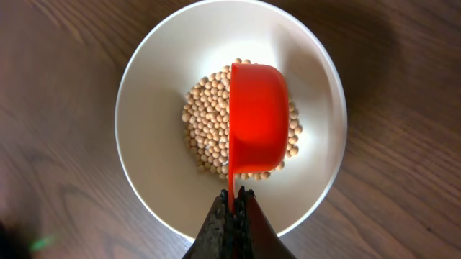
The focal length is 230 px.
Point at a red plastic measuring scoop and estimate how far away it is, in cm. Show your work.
Location: (258, 99)
Opposite edges: (229, 136), (287, 137)
Size in the image = sqrt((287 - 229)^2 + (137 - 136)^2) = 58 px
Physical size: about 2.5 cm
Distance from the camera = focal length * physical size / size in the image = 230 * 2.5 / 58 = 9.9 cm
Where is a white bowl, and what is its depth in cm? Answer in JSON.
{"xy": [217, 32], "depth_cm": 17.9}
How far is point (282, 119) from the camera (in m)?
0.098
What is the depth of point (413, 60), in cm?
20.1
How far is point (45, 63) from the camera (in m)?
0.372
